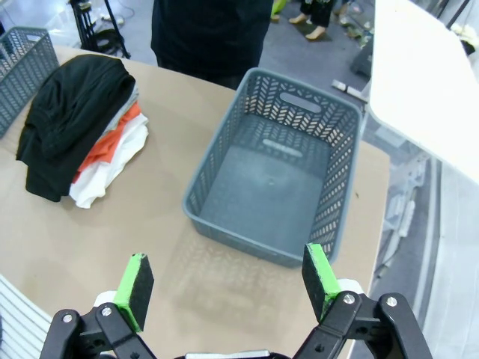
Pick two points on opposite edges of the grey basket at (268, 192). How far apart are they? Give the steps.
Physical size ≈ 22.1 cm
Edges: (210, 143), (349, 196)
Size in the image = √((349 − 210)² + (196 − 143)²) = 149 px
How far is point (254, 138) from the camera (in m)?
0.546
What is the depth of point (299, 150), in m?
0.547
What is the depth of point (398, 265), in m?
1.368
